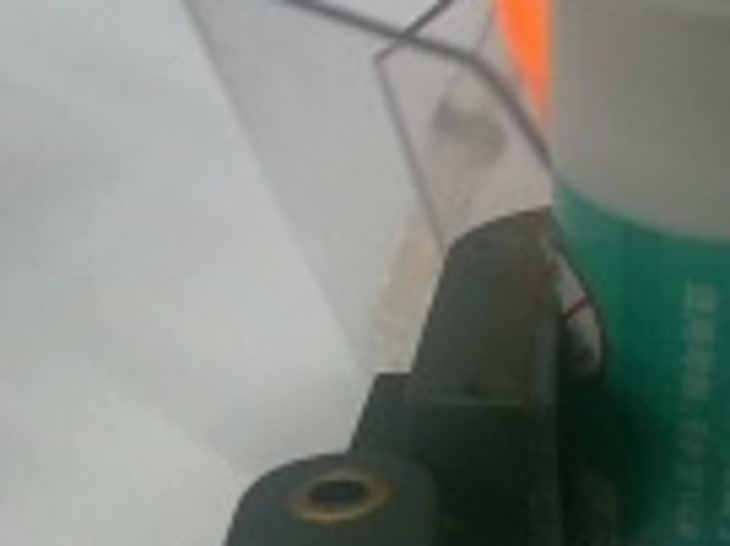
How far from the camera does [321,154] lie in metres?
0.177

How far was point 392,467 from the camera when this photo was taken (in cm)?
7.3

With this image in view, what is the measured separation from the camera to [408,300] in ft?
0.639

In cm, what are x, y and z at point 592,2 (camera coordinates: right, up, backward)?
(1.4, 1.7, -7.1)

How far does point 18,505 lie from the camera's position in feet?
0.806

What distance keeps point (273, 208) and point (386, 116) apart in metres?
0.135

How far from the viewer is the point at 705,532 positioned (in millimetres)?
84

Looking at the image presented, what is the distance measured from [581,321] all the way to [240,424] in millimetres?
168

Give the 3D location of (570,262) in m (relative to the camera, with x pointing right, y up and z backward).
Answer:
(0.015, 0.001, -0.083)

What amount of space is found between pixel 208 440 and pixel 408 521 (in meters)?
0.180

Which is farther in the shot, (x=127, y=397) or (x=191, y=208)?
(x=191, y=208)

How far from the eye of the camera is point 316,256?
209mm

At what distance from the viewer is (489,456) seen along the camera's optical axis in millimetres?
74

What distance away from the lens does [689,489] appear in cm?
8.3

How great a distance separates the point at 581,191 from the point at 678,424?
0.018 metres

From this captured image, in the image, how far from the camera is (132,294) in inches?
11.01

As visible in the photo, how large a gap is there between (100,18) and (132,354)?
141mm

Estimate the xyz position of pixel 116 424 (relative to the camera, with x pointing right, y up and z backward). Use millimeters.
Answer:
(-48, -31, -254)

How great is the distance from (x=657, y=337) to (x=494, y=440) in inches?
0.55
